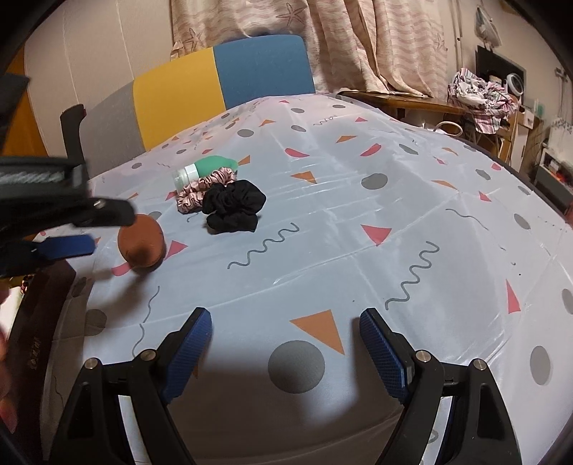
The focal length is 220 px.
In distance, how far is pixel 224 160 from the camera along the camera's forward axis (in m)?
0.28

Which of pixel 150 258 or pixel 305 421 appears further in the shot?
pixel 150 258

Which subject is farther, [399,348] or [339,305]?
[339,305]

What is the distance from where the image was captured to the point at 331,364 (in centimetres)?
10.5

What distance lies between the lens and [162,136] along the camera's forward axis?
72.1 centimetres

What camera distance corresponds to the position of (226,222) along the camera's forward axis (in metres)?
0.19

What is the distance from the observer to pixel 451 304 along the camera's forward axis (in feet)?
0.37

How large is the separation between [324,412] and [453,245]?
156 mm

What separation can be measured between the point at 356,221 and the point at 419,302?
92mm

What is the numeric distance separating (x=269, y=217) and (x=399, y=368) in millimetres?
171

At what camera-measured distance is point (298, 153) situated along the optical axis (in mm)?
296

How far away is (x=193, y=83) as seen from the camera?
0.63 metres

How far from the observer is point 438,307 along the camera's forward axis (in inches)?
4.46

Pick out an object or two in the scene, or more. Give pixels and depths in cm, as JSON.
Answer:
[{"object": "cluttered wooden side table", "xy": [412, 100], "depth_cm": 61.7}, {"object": "black scrunchie", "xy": [234, 205], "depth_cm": 18.5}]

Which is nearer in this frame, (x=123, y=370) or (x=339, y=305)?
(x=123, y=370)

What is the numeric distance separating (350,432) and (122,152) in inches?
43.55

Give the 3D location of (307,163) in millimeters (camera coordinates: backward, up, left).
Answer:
(-274, 113, -29)

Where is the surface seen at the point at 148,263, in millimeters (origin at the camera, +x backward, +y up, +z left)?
(-170, -13, 123)
